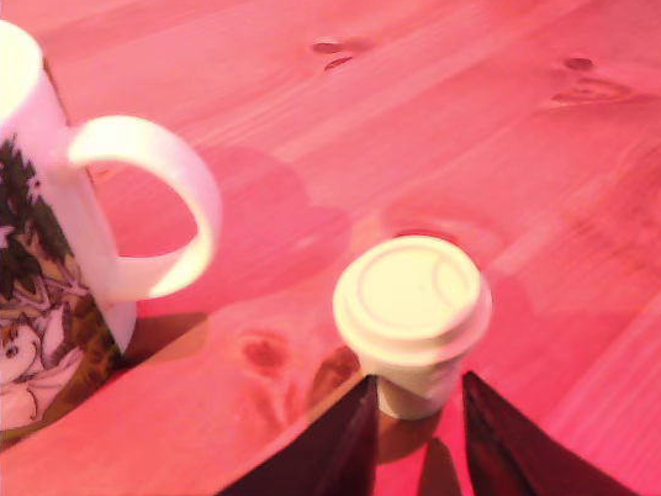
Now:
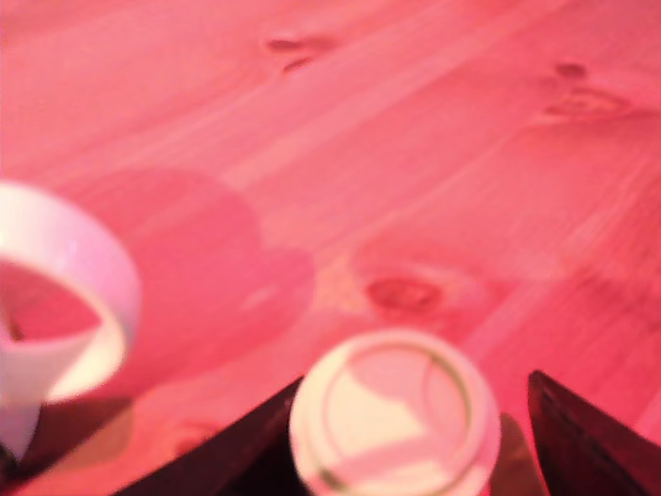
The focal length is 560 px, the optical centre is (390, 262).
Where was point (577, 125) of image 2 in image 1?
[582, 108]
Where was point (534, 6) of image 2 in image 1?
[548, 10]
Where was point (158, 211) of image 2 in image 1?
[223, 179]
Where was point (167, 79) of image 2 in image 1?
[227, 77]
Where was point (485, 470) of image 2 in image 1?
[478, 327]
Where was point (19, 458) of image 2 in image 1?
[122, 351]
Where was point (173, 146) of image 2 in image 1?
[234, 129]
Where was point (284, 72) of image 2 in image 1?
[326, 69]
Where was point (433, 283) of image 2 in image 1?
[450, 232]
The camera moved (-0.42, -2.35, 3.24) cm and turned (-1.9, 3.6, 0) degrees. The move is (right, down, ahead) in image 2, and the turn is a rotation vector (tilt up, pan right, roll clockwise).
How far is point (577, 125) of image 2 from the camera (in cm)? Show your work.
Match in image 1: (582, 108)
Lens distortion: small
Corrected for the turn = (582, 108) rotated by (1.9, -3.6, 0) degrees = (545, 91)
Shift in y = 91 - 125 = -34 px
Pixels from centre = 91 - 262 = -171 px
Depth = (focal length × move down - pixels from centre × move ahead) / shift = (560 × (-2.35) - (-171) × 3.24) / (-34) = (-1316 - (-554.04)) / (-34) = -761.96 / (-34) = 22.4 cm
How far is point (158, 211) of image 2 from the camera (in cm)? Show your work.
Match in image 1: (223, 179)
Lens distortion: small
Corrected for the turn = (223, 179) rotated by (1.9, -3.6, 0) degrees = (183, 158)
Shift in y = 158 - 211 = -53 px
Pixels from centre = 158 - 262 = -104 px
Depth = (focal length × move down - pixels from centre × move ahead) / shift = (560 × (-2.35) - (-104) × 3.24) / (-53) = (-1316 - (-336.96)) / (-53) = -979.04 / (-53) = 18.5 cm
